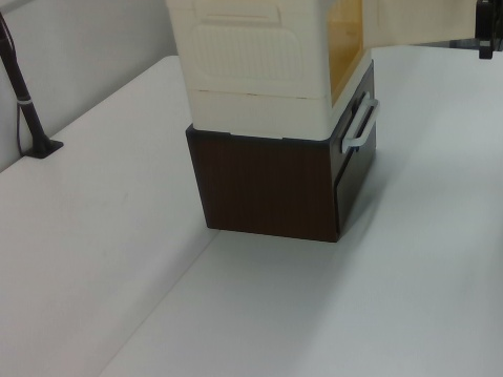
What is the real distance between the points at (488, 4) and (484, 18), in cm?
2.1
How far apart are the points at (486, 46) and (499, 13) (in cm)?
5.5
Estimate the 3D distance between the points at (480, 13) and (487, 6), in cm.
1.5
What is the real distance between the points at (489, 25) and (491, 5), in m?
0.031
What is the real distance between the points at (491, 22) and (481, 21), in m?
0.016
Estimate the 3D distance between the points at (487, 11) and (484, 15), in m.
0.008
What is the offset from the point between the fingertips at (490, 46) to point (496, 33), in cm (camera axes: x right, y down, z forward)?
1.5, -3.0, 2.4
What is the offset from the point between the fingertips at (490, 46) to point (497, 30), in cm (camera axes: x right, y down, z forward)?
1.6, -3.3, 2.1
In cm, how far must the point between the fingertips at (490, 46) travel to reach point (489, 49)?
5.1
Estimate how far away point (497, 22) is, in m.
1.032
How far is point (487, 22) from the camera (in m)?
1.009
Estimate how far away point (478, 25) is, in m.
1.017
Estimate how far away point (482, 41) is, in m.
1.048
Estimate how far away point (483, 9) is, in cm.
100.1
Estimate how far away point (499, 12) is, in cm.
103.1
